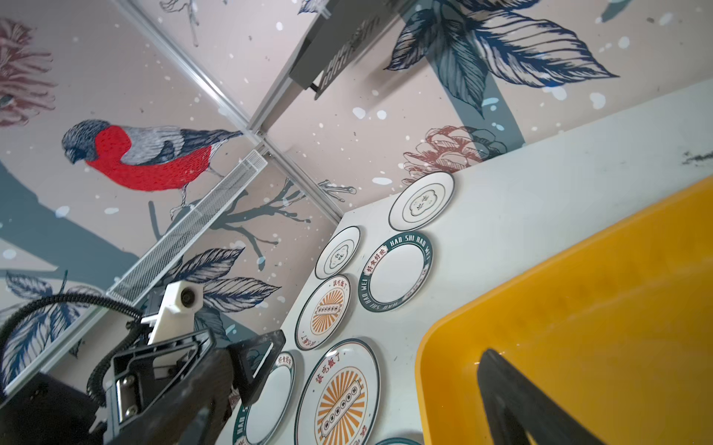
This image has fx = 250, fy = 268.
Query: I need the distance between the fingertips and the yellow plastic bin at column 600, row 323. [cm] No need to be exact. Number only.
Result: 29
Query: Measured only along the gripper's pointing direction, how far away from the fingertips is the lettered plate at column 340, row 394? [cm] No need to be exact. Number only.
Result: 19
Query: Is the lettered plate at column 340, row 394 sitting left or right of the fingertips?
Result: left
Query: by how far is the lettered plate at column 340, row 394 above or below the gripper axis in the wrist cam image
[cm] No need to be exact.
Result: 34 down
